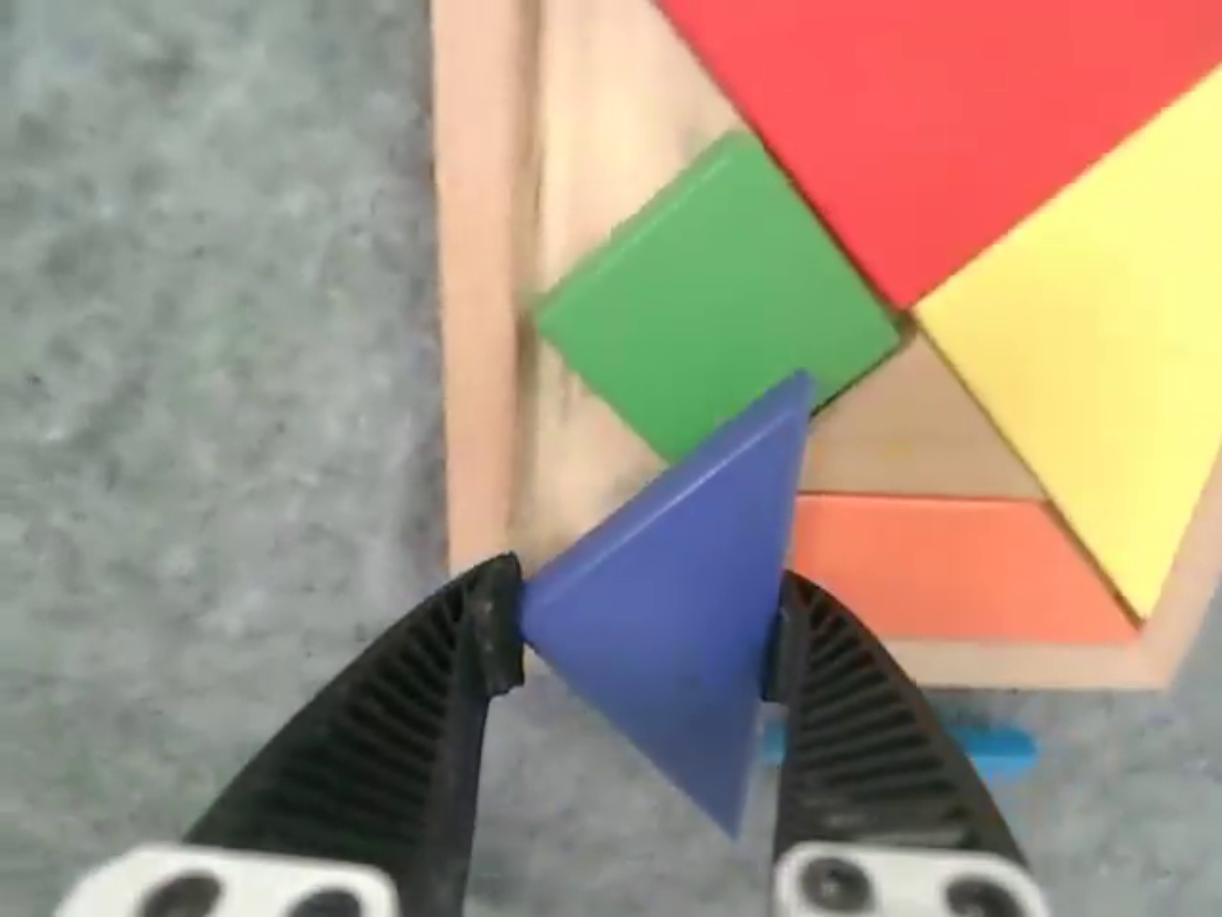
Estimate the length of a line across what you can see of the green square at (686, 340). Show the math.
Real span: about 3.7 cm
Endpoints: (608, 403), (823, 231)
Span in the image = sqrt((823 - 608)^2 + (403 - 231)^2) = 275 px
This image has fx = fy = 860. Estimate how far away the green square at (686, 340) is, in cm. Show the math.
Distance = focal length * real span / span in the image = 860 * 3.7 / 275 = 11.6 cm
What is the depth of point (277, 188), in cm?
11.7
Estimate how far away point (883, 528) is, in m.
0.136
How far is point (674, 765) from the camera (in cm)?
12.7
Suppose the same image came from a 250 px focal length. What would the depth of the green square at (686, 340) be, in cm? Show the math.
Distance = focal length * real span / span in the image = 250 * 3.7 / 275 = 3.4 cm
